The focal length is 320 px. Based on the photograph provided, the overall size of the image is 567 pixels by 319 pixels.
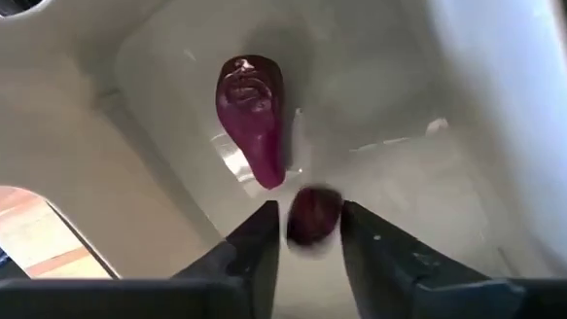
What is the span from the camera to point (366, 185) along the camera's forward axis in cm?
13.9

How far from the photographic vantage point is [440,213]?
137mm

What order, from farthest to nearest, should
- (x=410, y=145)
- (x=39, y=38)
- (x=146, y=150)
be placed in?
(x=146, y=150), (x=410, y=145), (x=39, y=38)

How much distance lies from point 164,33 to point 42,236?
7.12 inches

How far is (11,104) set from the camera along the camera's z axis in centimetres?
10.3

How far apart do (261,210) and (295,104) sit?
2.06 inches

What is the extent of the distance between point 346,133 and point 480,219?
0.068 meters

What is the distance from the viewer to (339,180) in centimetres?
14.1

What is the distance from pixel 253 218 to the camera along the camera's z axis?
3.50 inches

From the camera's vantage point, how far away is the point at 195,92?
0.137 m

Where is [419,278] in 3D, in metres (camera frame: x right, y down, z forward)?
(0.025, 0.022, 0.058)

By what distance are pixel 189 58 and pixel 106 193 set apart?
2.52 inches

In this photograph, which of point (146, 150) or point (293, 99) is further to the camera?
point (146, 150)

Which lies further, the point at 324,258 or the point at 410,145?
the point at 324,258

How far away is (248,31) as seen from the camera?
4.75 inches

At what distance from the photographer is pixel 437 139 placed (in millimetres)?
123

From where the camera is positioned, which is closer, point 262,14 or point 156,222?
point 262,14

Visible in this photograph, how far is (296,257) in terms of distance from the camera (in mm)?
166

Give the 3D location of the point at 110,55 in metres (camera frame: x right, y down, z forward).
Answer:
(-0.074, -0.044, 0.133)

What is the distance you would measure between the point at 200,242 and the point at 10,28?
113mm

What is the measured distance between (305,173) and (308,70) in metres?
0.046

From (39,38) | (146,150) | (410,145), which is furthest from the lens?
(146,150)

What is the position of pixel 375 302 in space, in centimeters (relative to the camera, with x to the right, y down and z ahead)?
(2.2, 3.4, 7.5)
